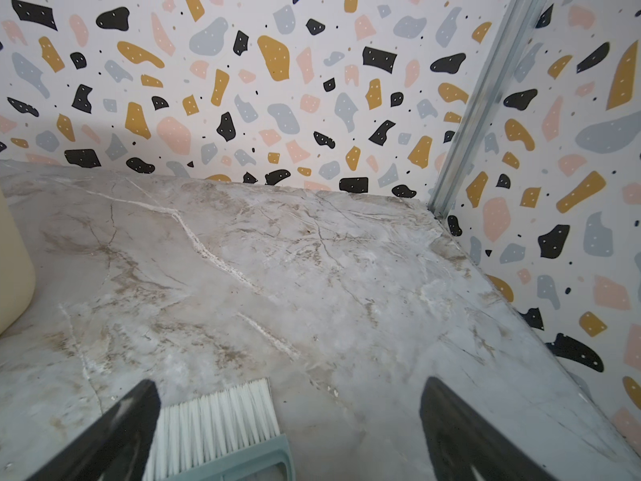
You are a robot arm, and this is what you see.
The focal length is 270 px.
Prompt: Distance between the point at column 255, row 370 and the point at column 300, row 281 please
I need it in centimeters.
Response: The distance is about 10.8 cm.

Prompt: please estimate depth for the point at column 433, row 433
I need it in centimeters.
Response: It's 9.2 cm away.

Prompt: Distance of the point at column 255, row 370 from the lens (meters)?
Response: Estimated at 0.210 m.

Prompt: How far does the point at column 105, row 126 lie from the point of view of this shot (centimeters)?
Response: Around 41.8 cm.

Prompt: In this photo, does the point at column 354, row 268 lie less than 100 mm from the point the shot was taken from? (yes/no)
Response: no

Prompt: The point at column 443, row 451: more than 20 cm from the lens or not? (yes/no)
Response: no

